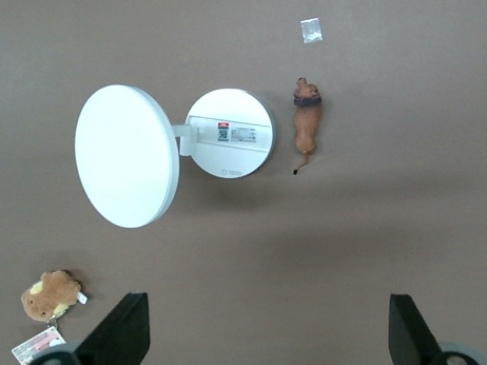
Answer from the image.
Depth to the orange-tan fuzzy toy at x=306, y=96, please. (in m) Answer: 0.475 meters
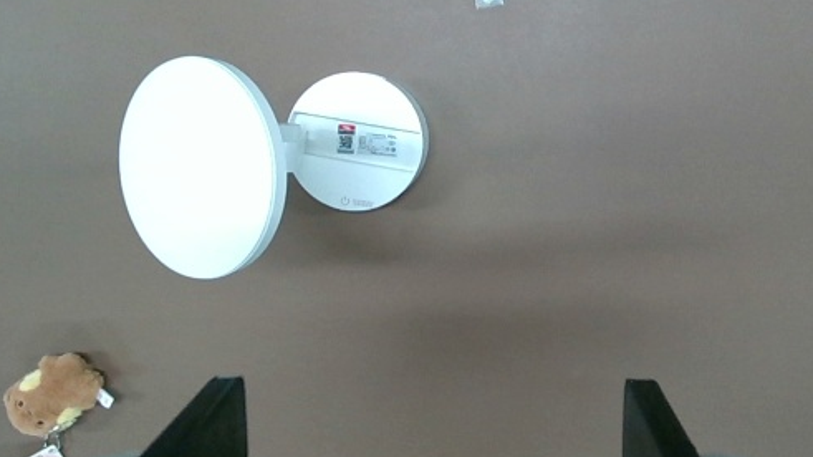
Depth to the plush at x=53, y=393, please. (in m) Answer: 0.577 meters
